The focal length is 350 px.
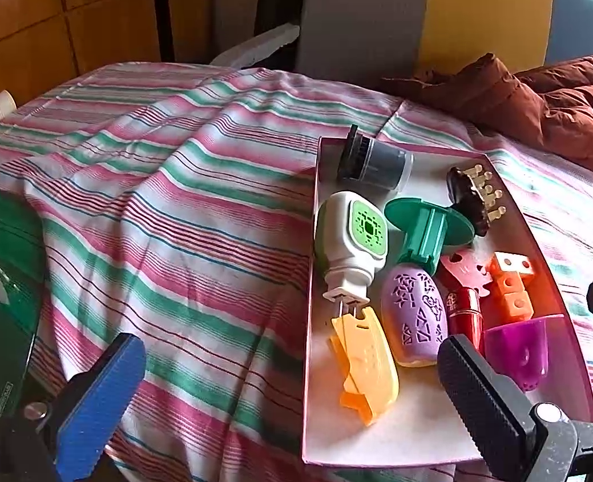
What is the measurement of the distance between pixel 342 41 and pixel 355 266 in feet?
3.103

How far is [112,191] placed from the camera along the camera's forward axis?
33.2 centimetres

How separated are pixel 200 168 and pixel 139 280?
0.159m

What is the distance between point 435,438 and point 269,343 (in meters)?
0.118

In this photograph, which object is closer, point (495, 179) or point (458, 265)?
point (458, 265)

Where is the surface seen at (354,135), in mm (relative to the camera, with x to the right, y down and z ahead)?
(51, -92, 294)

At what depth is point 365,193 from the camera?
32.1 cm

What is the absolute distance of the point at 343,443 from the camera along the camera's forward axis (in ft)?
0.555

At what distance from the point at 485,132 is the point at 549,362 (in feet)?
1.169

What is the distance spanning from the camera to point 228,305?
23.7 centimetres

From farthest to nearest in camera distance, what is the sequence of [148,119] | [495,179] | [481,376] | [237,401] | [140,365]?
[148,119], [495,179], [237,401], [140,365], [481,376]

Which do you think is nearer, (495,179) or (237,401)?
(237,401)

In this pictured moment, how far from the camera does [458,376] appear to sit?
9.1 cm

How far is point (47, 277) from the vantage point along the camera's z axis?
233 millimetres

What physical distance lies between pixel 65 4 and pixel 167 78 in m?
0.483

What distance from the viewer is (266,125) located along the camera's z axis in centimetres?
42.2

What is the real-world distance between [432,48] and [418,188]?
75.8 cm

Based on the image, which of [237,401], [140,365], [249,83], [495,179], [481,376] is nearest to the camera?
[481,376]

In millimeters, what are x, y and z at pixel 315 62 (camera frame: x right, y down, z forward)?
(61, -557, 995)

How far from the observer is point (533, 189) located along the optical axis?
13.68 inches

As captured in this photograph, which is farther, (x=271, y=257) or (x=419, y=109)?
(x=419, y=109)

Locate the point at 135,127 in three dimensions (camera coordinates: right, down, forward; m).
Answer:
(-0.219, -0.154, 0.424)

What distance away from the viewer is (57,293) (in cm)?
21.8
